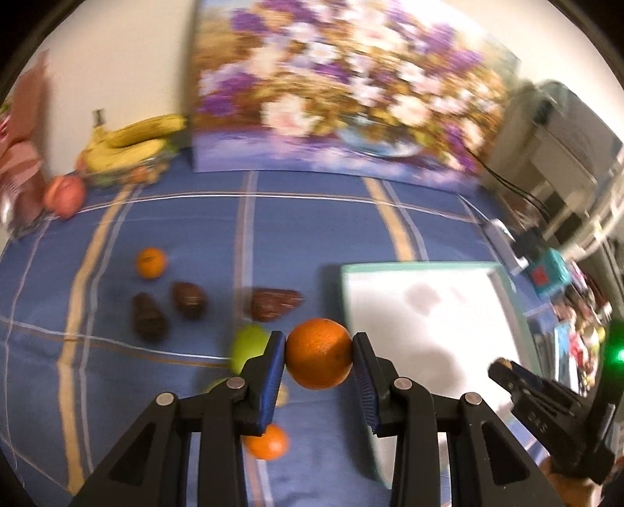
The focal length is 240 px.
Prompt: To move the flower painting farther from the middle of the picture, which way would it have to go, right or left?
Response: right

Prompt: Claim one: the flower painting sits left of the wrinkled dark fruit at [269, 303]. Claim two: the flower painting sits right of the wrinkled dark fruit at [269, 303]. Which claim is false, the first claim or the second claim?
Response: the first claim

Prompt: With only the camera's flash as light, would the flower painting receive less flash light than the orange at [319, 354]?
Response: yes

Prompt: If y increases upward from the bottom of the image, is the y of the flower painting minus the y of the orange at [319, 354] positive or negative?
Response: positive

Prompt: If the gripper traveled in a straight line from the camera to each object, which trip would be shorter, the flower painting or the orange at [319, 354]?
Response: the orange

